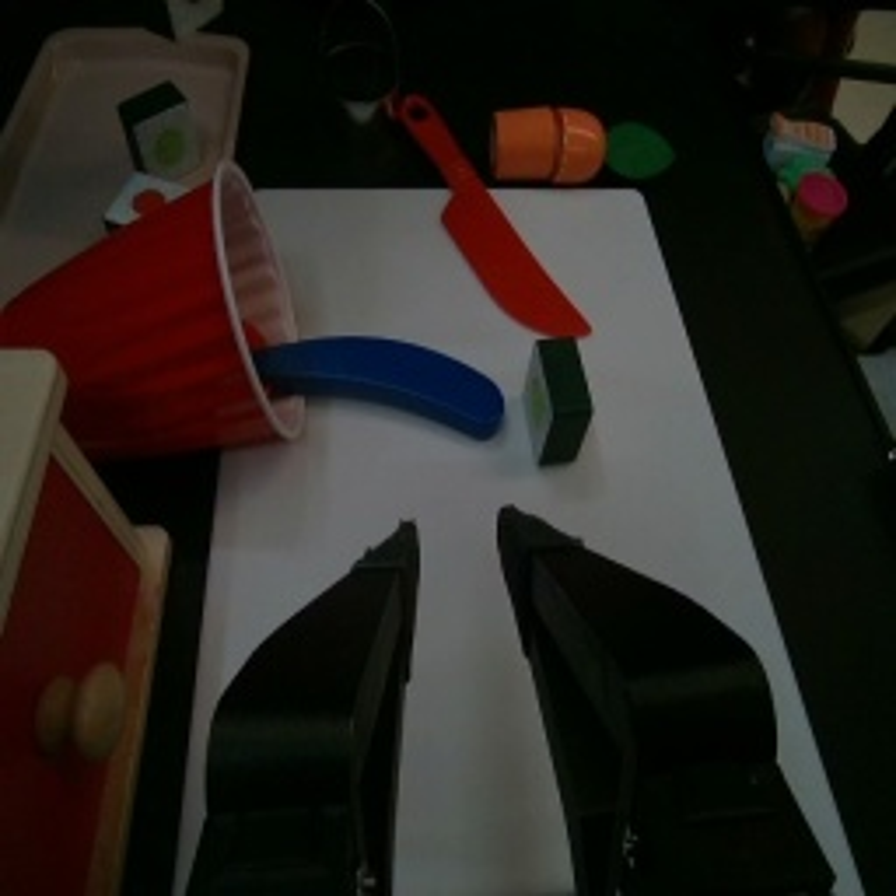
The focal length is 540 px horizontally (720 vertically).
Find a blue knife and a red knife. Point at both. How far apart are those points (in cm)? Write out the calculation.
Blue knife: pixel (379, 376), depth ≈ 25.2 cm
Red knife: pixel (498, 257), depth ≈ 31.4 cm
Difference in the image plane ≈ 8.4 cm
Depth difference = 31.4 - 25.2 = 6.2 cm
Distance = √(difference in the image plane² + depth difference²) = √(8.4² + 6.2²) = 10.4 cm
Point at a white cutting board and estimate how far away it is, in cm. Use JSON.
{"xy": [705, 565], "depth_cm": 24.3}
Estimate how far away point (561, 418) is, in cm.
23.6
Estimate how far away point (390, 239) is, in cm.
31.9
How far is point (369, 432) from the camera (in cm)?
26.3
